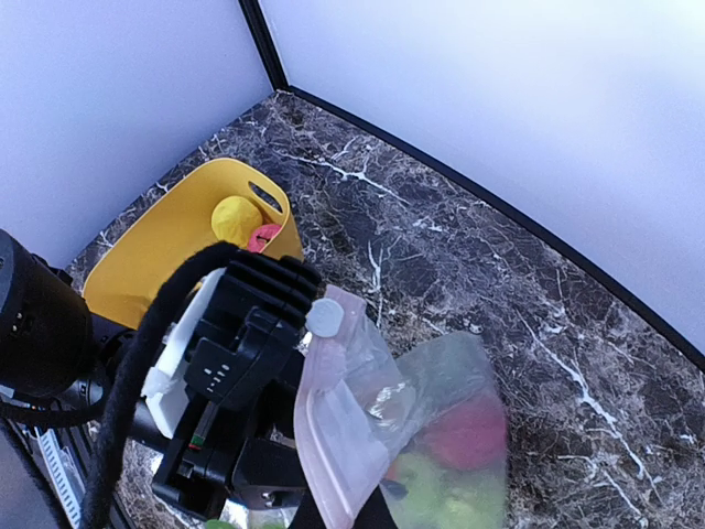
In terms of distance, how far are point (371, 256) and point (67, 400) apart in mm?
429

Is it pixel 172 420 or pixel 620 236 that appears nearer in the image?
pixel 172 420

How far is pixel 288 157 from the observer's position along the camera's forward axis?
26.18 inches

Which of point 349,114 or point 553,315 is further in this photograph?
point 349,114

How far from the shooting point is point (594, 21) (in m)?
0.25

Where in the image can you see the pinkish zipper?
(331, 441)

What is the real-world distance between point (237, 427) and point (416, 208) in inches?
18.41

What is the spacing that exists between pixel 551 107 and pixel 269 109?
1.899ft

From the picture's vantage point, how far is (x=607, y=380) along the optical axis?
0.37 m

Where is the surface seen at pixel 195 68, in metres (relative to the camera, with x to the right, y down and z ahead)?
(-0.309, -0.414, 0.682)

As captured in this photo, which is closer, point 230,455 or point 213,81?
point 230,455

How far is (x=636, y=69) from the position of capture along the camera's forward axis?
249 mm

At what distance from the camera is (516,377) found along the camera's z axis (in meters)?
0.41

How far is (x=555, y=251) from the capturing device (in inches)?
18.64

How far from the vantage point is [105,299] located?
1.584 feet

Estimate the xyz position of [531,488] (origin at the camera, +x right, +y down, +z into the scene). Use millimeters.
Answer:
(214, 252, 338)

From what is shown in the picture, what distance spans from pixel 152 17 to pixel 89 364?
699 mm

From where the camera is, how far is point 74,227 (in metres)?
0.67
